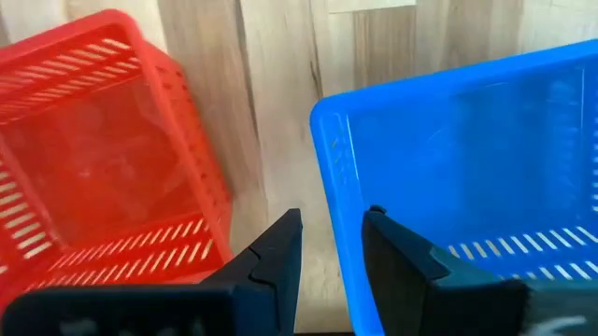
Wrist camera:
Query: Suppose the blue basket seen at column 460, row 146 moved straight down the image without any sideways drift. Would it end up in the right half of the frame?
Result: yes
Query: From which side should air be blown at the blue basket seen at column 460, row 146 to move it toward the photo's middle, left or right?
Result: right
